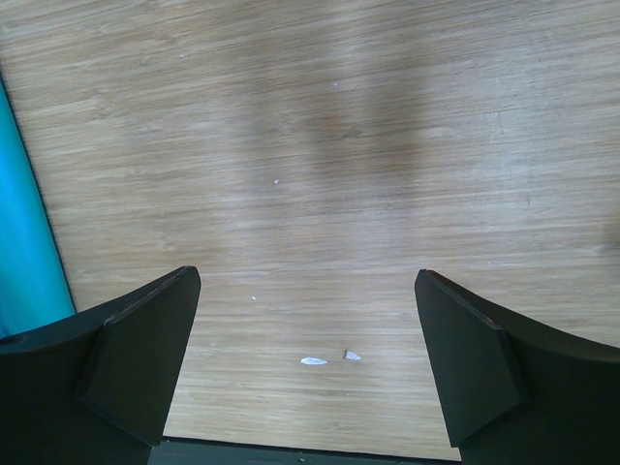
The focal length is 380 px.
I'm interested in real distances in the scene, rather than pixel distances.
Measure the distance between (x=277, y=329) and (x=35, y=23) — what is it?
0.727 ft

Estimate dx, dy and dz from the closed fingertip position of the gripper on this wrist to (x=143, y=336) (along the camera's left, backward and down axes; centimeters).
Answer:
(4.3, 4.7, 1.0)

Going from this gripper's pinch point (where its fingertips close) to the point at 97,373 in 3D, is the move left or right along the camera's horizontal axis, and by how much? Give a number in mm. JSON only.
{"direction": "left", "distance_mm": 43}

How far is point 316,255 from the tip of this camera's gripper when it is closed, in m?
0.075

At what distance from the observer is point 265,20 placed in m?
0.176

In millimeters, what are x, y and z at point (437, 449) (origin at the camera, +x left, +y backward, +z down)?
(-92, -274, 158)

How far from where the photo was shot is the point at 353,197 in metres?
0.204

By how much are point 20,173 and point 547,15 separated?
11.57 inches

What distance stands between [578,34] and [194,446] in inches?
15.16

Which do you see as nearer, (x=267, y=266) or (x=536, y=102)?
(x=536, y=102)

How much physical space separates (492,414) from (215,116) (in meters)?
0.179

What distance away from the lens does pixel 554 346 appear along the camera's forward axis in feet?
0.239

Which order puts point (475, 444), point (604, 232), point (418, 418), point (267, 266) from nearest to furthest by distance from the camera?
point (475, 444) < point (604, 232) < point (267, 266) < point (418, 418)

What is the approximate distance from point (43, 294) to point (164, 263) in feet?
0.310

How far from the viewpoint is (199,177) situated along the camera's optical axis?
0.218m

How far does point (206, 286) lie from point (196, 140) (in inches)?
3.79

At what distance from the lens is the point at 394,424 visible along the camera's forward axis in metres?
0.272

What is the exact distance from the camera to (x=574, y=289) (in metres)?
0.201

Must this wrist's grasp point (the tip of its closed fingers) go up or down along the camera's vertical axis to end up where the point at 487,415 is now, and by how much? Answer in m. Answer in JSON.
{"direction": "down", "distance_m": 0.025}

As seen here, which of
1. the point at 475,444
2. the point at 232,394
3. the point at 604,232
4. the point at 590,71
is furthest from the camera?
the point at 232,394

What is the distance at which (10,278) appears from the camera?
0.258 meters

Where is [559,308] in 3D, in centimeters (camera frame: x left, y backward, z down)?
(-13.7, -20.8, 4.2)

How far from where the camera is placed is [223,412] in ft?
0.998

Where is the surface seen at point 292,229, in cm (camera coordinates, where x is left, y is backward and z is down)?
(1.1, -22.0, -0.2)

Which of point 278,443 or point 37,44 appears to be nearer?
point 37,44

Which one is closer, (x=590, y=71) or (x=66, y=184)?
(x=590, y=71)

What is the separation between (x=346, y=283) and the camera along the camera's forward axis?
229 millimetres
